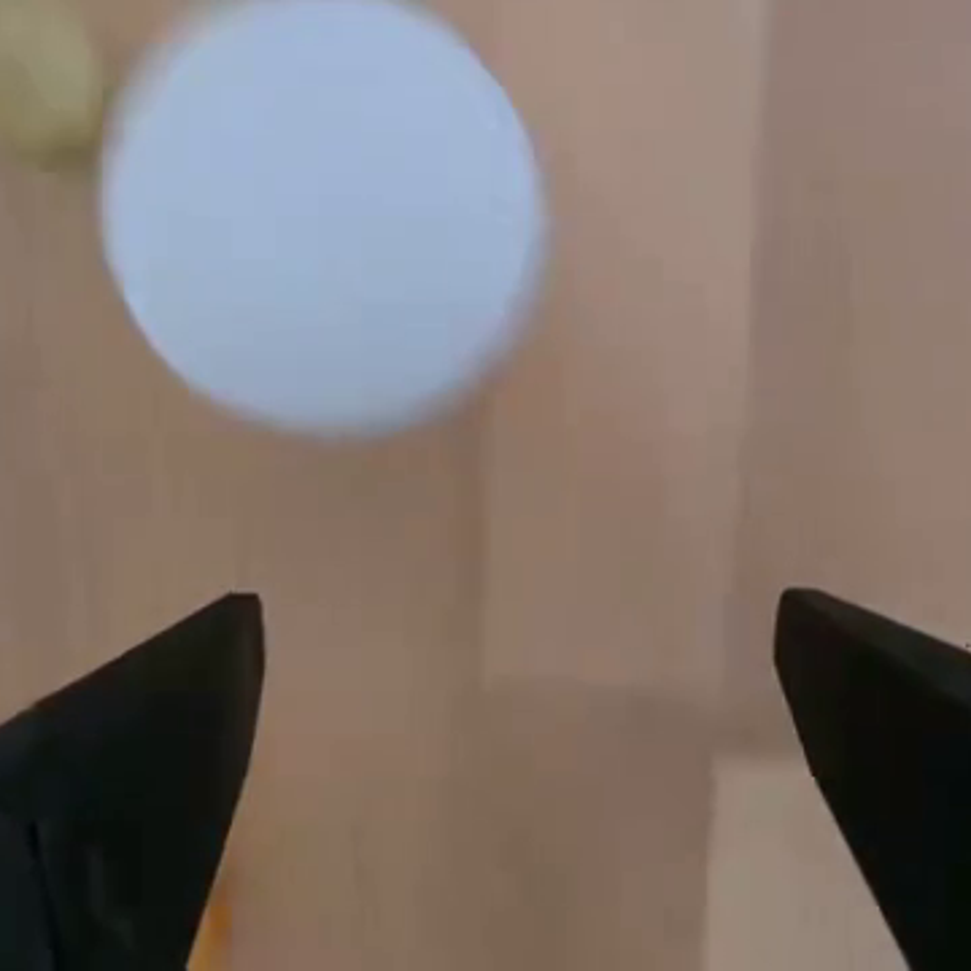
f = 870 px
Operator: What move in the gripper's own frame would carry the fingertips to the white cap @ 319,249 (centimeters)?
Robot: Left 2.3 cm, up 4.6 cm, back 0.4 cm
